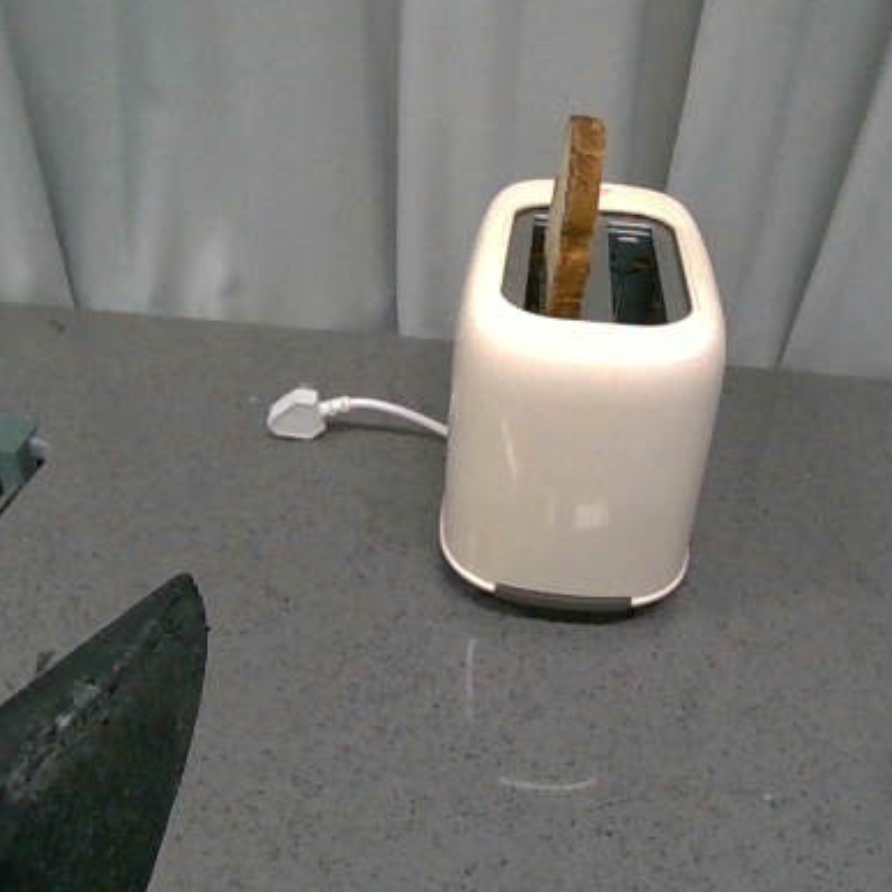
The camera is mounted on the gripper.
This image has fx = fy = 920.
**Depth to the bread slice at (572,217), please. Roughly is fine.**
It's 0.39 metres away.

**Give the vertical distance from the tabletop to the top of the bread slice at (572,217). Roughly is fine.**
It reaches 0.24 metres.

